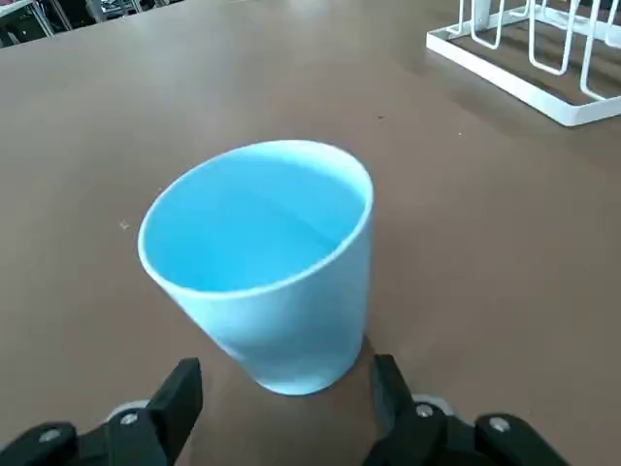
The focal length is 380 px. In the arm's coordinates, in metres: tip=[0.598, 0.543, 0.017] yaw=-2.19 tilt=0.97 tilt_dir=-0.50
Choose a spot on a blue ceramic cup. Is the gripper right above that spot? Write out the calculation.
Blue ceramic cup: pixel (311, 321)
Where the gripper would land: (296, 379)
Offset right in the picture ≈ 0.017 m
Offset up in the picture ≈ -0.012 m (measured in the arm's xy plane; from this camera angle, the point appears above the landing spot)
Picture right, in the arm's axes = (cos(yaw), sin(yaw)) = (cos(-2.19), sin(-2.19)) = (-0.580, -0.814)
Picture up, in the arm's axes = (-sin(yaw), cos(yaw)) = (0.814, -0.580)
Move = offset right * picture right + offset up * picture up = 0.017 * (-0.580, -0.814) + (-0.012) * (0.814, -0.580) = (-0.020, -0.007) m
New position = tip + move = (0.598, 0.543) + (-0.020, -0.007) = (0.578, 0.536) m
Length of the move = sqrt((-0.020)^2 + (-0.007)^2) = 0.021 m
Lined up (within 0.02 m)? 0.021 >= 0.02, so no
